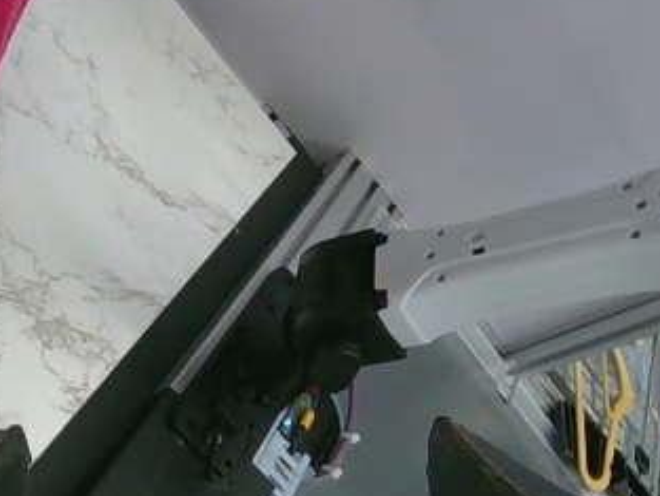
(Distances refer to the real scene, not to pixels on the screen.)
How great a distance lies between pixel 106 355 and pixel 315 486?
0.658 feet

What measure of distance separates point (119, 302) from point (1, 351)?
0.338 ft

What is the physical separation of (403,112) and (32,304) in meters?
0.44

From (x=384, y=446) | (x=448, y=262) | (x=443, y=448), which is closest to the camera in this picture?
(x=443, y=448)

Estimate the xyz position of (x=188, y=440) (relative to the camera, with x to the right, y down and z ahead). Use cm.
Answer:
(-9.7, 13.2, 55.4)

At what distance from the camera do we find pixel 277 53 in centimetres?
83.9

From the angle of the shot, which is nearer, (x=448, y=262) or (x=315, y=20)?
(x=448, y=262)

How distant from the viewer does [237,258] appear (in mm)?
686

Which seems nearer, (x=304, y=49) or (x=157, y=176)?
(x=157, y=176)

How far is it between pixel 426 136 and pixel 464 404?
10.49 inches

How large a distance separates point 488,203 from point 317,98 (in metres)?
0.20

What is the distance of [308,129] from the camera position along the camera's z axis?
859mm

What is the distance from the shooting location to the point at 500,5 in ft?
2.46

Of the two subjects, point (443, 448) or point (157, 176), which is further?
point (157, 176)

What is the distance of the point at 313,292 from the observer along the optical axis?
0.55 metres

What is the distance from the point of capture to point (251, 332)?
61.1cm

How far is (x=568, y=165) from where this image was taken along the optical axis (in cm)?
81.4

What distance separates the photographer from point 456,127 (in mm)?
827

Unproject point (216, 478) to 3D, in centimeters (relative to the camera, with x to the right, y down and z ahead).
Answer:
(-7.9, 16.0, 55.7)

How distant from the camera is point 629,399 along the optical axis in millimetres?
1094

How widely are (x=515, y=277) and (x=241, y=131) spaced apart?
13.43 inches

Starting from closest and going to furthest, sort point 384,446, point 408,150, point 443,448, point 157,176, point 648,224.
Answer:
point 443,448, point 648,224, point 157,176, point 384,446, point 408,150

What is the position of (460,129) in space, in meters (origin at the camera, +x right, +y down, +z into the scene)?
(0.122, -0.110, 0.825)
